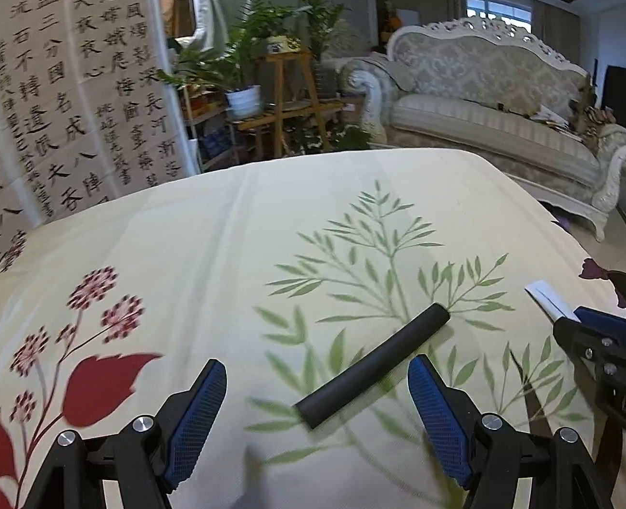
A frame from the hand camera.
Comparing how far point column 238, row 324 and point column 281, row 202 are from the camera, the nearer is point column 238, row 324.
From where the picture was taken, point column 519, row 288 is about 17 centimetres away.
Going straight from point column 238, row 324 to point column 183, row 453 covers 10 centimetres.
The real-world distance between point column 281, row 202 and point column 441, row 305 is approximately 18 centimetres.
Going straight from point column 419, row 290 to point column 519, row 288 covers 8 centimetres.
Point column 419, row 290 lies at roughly 18 centimetres from the camera.
